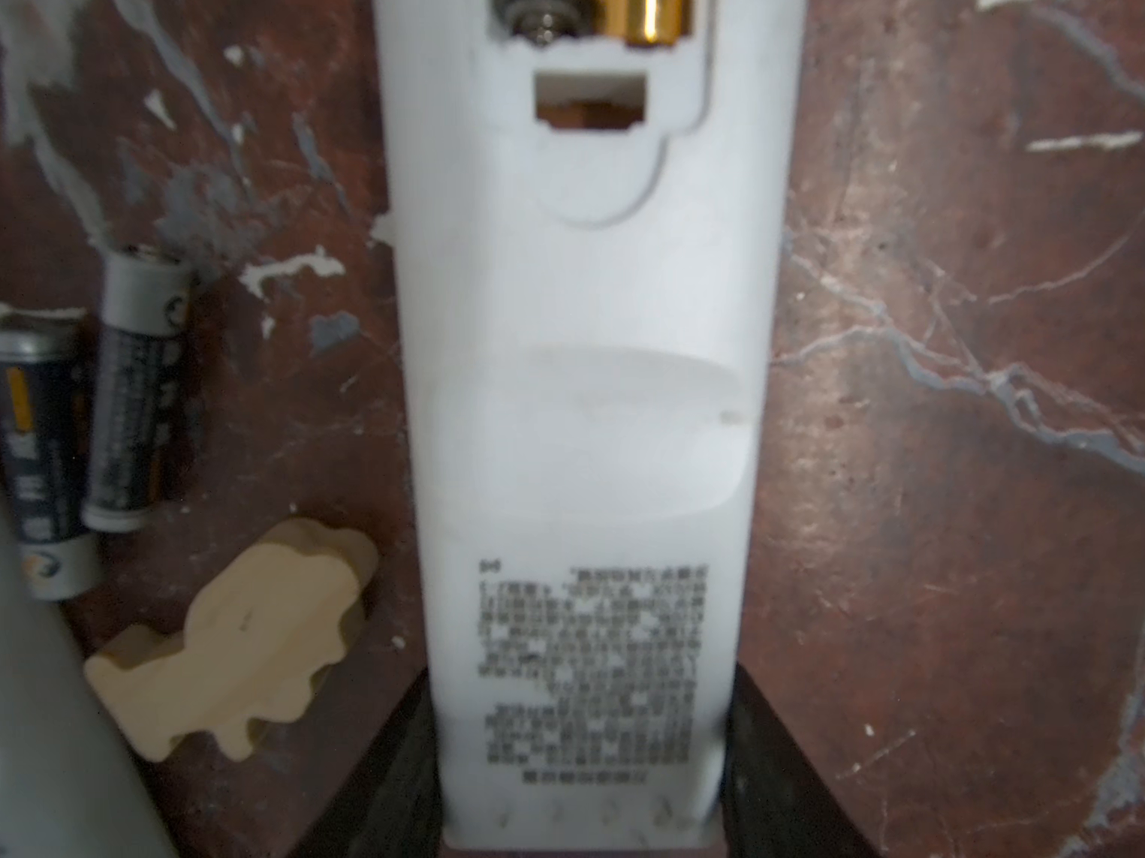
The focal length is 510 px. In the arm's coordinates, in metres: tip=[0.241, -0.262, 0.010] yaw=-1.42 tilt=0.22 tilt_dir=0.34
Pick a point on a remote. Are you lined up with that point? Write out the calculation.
Remote: pixel (586, 425)
Where the gripper would land: (581, 698)
Gap right in the picture ≈ 0.001 m
Gap up in the picture ≈ 0.054 m
Picture right, in the arm's axes = (cos(yaw), sin(yaw)) = (cos(-1.42), sin(-1.42)) = (0.150, -0.989)
Picture up, in the arm's axes = (-sin(yaw), cos(yaw)) = (0.989, 0.150)
Move = gap right · picture right + gap up · picture up = 0.001 · (0.150, -0.989) + 0.054 · (0.989, 0.150) = (0.054, 0.007) m
Goal = tip + move = (0.241, -0.262) + (0.054, 0.007) = (0.295, -0.255) m
Length of the move = √(0.054² + 0.007²) = 0.054 m
Lined up (within 0.02 m)? 0.054 ≥ 0.02, so no
